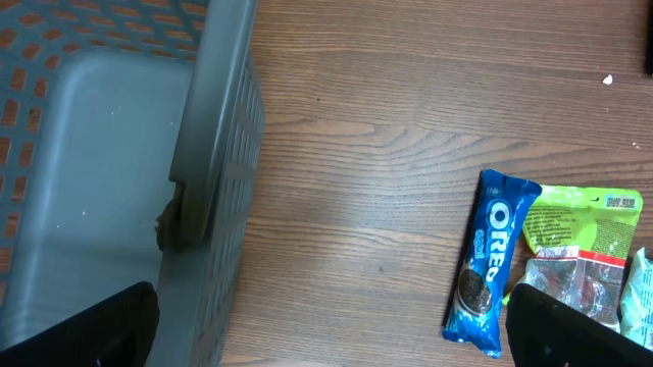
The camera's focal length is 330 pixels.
In which direction and by how much should the end effector translate sideways to align with the green packet near (582, 219)?
Answer:
279 millimetres right
After going 150 millimetres forward, am I still short of the green packet near (582, 219)?
Answer:
yes
how far forward must the claw go to be level with the Oreo pack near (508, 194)
Answer:
248 millimetres
State the lateral offset of the Oreo pack with respect to the gripper tips.
Answer:
197 millimetres right
Tell me whether the jaws would still fall short of the basket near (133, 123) once pushed 400 millimetres along their axis.
Answer:
no
